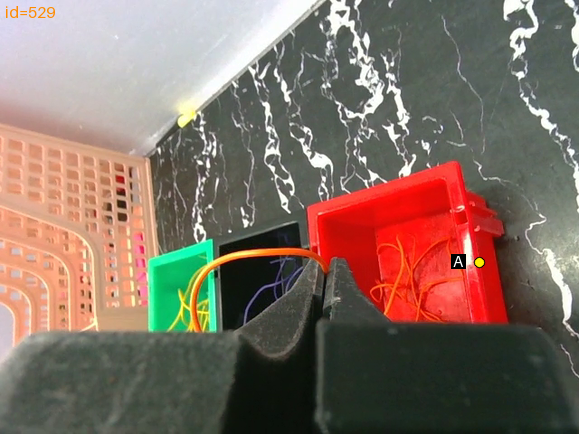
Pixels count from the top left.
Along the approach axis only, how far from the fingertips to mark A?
0.041 m
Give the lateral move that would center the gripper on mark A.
Right 0.083 m
